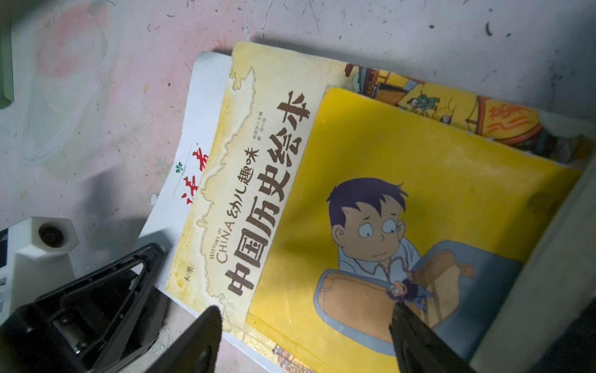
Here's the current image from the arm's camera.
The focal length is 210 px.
Which of the two, the spot at pixel (x=407, y=248) or the spot at pixel (x=230, y=140), is further from the camera? Answer: The spot at pixel (x=230, y=140).
How much farther away does the spot at pixel (x=120, y=49) sit than the spot at pixel (x=422, y=147)? Answer: Around 131mm.
farther from camera: the spot at pixel (x=235, y=36) or the spot at pixel (x=479, y=63)? Answer: The spot at pixel (x=235, y=36).
how far the spot at pixel (x=422, y=147) from the spot at pixel (x=230, y=140) Answer: Around 118mm.
what depth is the spot at pixel (x=283, y=231) at Answer: Around 127mm.
Based on this photo, what's the distance between the spot at pixel (x=479, y=63) and the spot at pixel (x=120, y=49)? Answer: Around 329mm.
What's the distance between the spot at pixel (x=235, y=36) and the spot at pixel (x=407, y=248)? Answer: Around 196mm.
